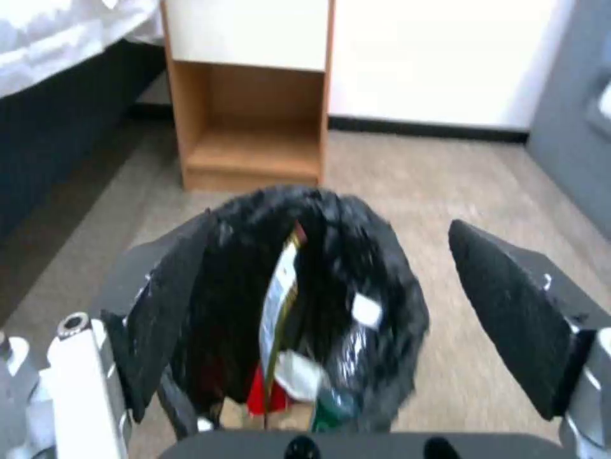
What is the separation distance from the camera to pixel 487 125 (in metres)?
1.213

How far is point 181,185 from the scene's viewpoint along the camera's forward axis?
0.922 m

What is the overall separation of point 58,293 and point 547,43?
1532mm

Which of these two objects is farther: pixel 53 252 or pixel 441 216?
pixel 441 216

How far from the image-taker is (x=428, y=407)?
536 mm

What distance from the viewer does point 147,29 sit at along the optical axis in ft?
2.442

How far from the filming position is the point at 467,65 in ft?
3.644

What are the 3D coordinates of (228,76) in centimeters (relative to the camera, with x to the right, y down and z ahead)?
(-26.1, -38.9, 106.7)

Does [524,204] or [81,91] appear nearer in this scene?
[81,91]

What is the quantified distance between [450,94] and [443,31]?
0.177m

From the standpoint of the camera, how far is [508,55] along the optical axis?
3.582 ft

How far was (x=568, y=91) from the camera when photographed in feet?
3.331

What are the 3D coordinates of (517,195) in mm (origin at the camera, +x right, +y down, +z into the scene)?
(690, -80, 1002)

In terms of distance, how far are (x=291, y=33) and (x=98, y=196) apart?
62.2 centimetres

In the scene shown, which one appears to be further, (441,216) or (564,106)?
(564,106)

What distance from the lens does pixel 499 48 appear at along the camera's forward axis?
107.9 centimetres

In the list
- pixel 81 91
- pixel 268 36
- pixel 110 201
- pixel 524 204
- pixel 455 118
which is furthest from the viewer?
pixel 455 118

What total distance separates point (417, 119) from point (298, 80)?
0.483 meters

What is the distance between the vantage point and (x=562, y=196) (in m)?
1.010

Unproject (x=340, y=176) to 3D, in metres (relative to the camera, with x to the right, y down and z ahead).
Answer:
(0.117, -0.126, 1.011)

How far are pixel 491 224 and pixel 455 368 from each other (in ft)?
1.457

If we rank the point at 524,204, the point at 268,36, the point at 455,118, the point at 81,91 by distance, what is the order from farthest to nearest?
the point at 455,118 → the point at 524,204 → the point at 268,36 → the point at 81,91

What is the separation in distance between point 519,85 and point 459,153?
0.924 ft
